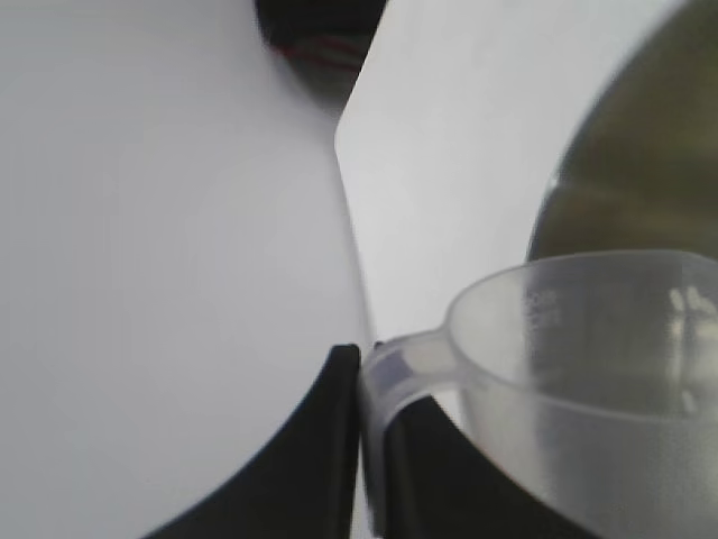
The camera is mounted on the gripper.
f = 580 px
Depth reading at the spot at pixel <598, 231>? I need it in inches. Number only.
9.4
Depth reading at the spot at pixel <546, 72>? I need it in inches. Number only.
13.4
Depth reading at the spot at pixel <385, 373>? I need it in inches. Number only.
4.2
Depth reading at the spot at pixel <536, 166>? I need it in inches. Number only.
13.4
Depth reading at the spot at pixel <468, 63>? I need it in inches. Number only.
17.0
